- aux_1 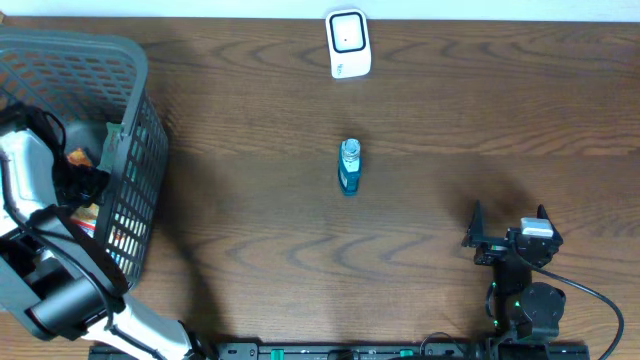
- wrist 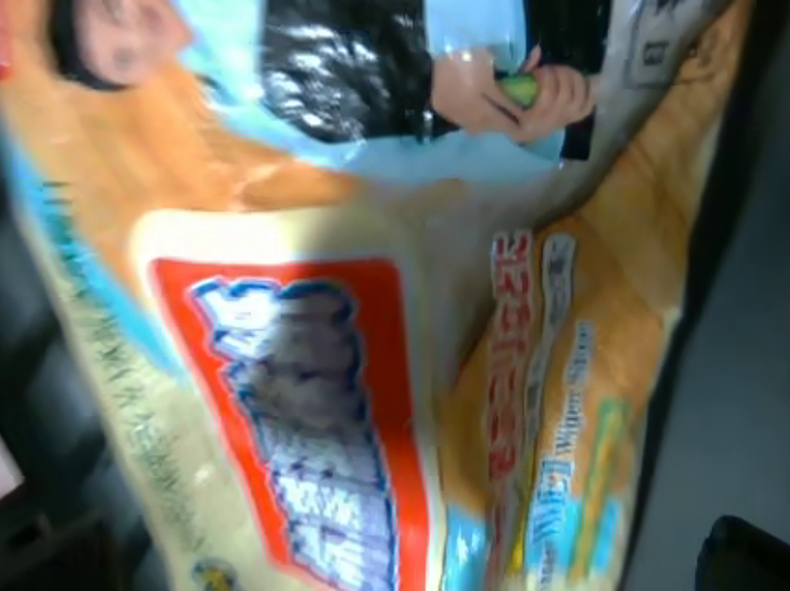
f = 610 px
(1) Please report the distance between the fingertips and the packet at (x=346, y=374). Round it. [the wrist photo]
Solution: 3 cm.
